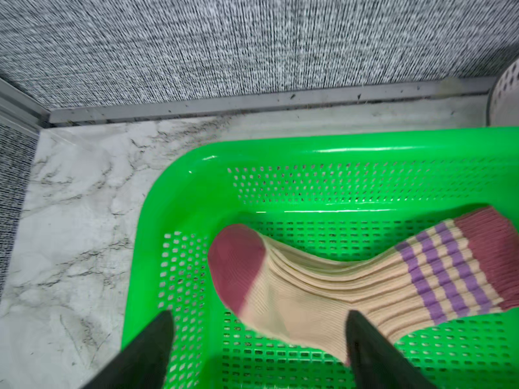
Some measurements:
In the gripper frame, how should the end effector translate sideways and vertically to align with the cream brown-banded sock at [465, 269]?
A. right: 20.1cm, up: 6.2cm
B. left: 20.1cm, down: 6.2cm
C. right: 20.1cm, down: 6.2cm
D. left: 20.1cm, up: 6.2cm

C. right: 20.1cm, down: 6.2cm

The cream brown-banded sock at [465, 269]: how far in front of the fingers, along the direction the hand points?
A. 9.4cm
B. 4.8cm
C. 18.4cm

A. 9.4cm

